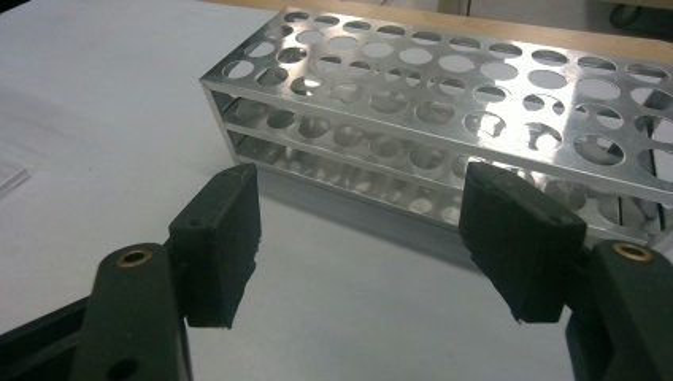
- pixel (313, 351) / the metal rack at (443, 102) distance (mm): 138
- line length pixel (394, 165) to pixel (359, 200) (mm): 49
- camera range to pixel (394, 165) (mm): 185
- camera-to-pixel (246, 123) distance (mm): 215
